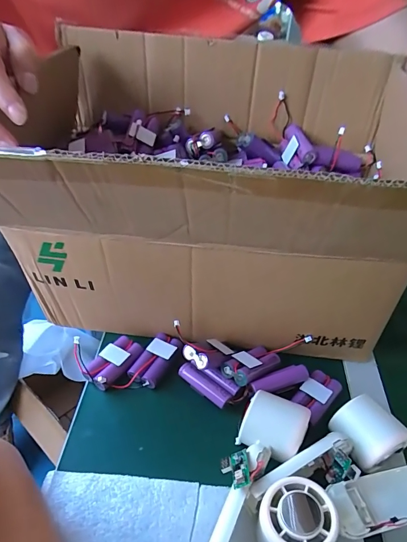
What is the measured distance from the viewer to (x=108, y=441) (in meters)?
0.34

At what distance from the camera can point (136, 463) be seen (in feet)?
1.06

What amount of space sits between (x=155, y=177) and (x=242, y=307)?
189 mm

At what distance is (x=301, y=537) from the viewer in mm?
229

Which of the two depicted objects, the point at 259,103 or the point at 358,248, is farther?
the point at 259,103

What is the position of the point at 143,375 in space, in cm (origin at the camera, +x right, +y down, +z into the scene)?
(-6.7, 11.9, 39.3)

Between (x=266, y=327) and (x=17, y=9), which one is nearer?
(x=266, y=327)

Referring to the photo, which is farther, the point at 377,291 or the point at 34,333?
the point at 34,333

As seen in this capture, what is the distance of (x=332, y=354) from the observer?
0.43 meters

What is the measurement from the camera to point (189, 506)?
11.35 inches

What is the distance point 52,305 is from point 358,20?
0.49 meters

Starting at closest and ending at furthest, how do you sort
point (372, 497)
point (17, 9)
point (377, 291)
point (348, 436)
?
1. point (372, 497)
2. point (348, 436)
3. point (377, 291)
4. point (17, 9)

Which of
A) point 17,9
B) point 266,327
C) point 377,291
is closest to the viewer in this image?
point 377,291

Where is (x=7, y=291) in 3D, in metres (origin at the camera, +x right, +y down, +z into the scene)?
(-0.386, 0.049, 0.734)

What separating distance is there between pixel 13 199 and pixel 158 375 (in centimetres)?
22.0

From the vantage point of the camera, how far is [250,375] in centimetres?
37.7

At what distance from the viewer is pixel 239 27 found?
50.3 cm

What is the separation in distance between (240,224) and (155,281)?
12.8cm

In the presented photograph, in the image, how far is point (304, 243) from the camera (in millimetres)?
317

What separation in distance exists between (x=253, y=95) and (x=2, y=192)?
33.3 cm

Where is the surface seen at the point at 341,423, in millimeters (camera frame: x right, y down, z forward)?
(131, 147, 324)

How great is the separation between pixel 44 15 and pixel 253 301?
1.365 feet

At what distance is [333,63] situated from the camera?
47.2 cm
